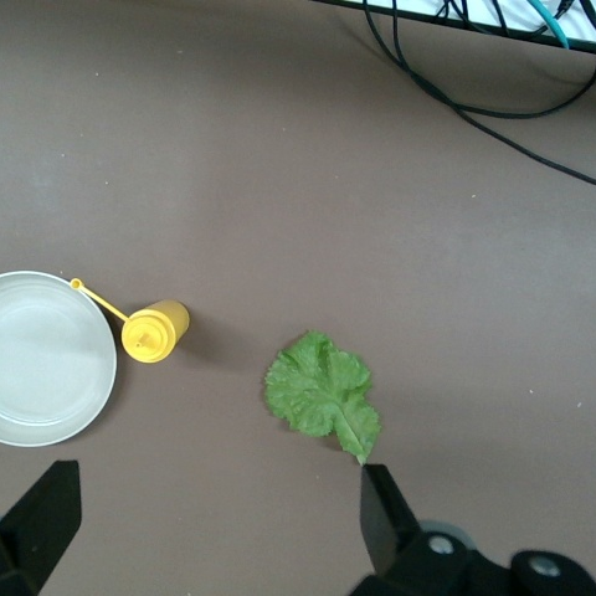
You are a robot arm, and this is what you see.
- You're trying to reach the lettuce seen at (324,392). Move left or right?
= right
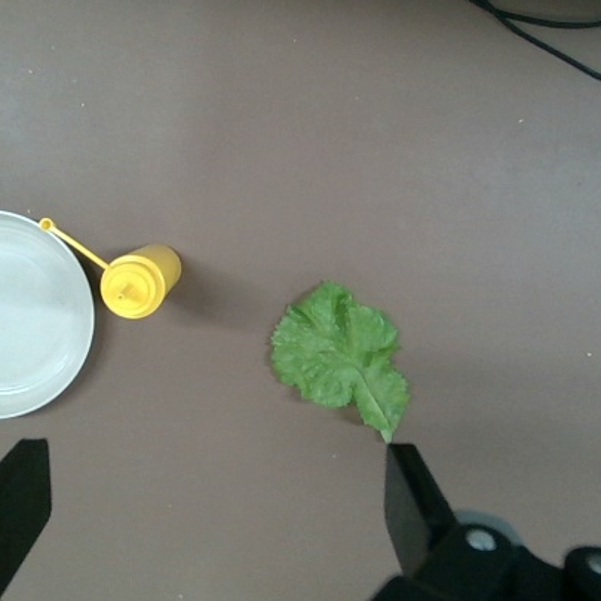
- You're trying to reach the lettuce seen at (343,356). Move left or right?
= right
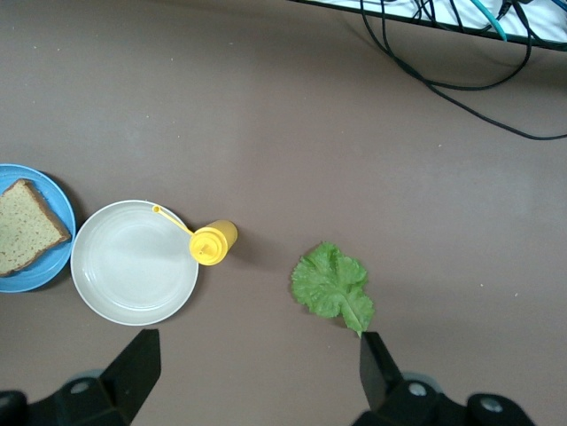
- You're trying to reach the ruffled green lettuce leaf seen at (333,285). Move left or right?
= right
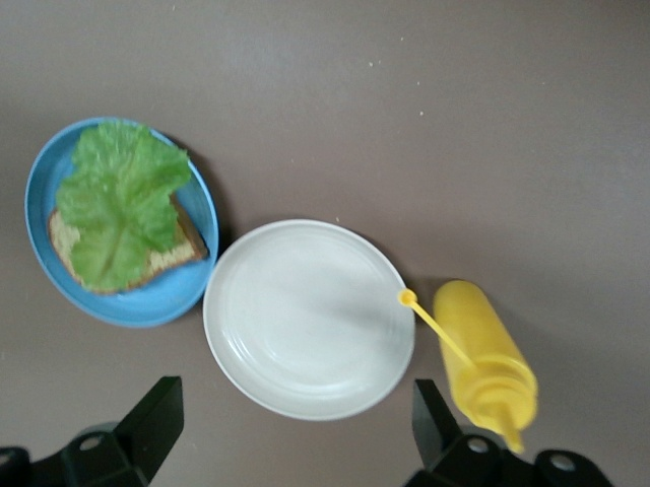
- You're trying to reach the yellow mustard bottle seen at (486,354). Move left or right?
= right
